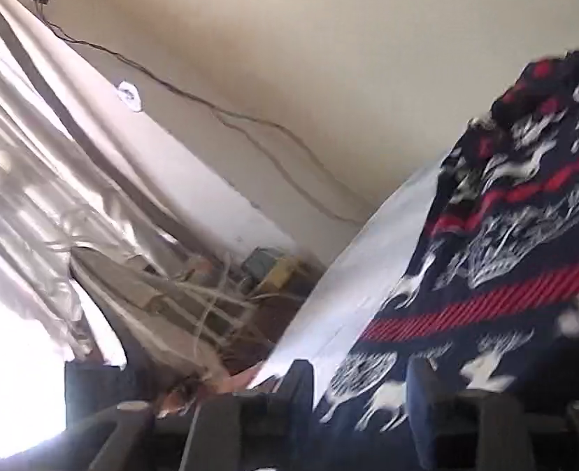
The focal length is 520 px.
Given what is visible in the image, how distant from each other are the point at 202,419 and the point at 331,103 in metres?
0.78

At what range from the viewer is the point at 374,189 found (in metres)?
0.93

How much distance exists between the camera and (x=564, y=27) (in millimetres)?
457

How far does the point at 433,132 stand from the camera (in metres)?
0.72

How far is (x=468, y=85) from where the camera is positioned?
61.4 cm

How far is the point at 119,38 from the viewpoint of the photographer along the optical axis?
941 millimetres

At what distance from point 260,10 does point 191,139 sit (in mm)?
302

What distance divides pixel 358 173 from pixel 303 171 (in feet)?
0.37

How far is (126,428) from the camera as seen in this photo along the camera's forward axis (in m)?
0.08

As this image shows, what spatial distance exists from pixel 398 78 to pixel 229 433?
26.47 inches

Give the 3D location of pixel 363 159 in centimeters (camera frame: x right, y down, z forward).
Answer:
(12.5, -12.9, 87.9)

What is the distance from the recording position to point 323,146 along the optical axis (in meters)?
0.93

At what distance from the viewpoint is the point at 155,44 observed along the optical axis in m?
0.96

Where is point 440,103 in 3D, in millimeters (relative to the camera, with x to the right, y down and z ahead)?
(200, -181, 672)

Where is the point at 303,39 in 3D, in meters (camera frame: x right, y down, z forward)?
(0.014, -0.294, 0.747)

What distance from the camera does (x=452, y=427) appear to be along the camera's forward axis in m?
0.09
